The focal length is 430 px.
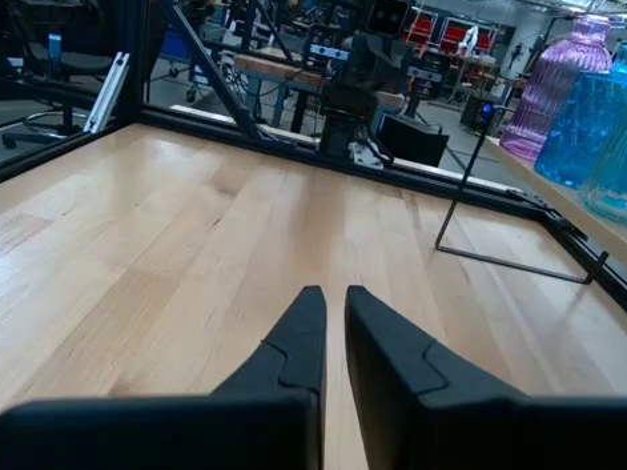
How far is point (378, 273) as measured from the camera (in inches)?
18.23

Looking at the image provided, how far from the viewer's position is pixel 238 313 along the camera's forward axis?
13.59 inches

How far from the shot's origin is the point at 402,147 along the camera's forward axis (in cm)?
307.7

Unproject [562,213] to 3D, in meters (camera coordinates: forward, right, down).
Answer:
(0.320, 0.178, -0.015)

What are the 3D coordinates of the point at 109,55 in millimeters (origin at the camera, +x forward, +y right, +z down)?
(735, -360, -317)

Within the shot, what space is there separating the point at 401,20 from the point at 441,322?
0.376 metres

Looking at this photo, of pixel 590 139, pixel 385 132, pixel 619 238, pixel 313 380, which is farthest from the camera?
pixel 385 132

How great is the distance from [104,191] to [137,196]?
0.038m

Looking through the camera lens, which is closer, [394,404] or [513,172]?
[394,404]

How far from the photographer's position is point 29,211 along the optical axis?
40.7 cm

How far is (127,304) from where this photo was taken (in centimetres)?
32.1

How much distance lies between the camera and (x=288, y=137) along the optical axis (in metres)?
0.780

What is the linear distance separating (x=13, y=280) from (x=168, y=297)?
4.60 inches

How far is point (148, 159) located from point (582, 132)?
1.669ft

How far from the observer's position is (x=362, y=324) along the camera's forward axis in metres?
0.083

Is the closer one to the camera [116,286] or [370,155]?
[116,286]

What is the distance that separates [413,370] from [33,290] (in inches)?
13.13

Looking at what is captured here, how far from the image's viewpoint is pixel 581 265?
24.50 inches

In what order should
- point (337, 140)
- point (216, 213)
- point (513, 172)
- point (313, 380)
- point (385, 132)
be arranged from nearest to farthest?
point (313, 380) < point (513, 172) < point (216, 213) < point (337, 140) < point (385, 132)

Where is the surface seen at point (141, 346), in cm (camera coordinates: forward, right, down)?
(28.8, -11.8, 7.7)

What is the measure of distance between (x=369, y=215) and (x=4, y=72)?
0.729 metres

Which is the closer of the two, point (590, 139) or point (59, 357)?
point (59, 357)

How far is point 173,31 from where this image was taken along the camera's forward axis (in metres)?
0.738
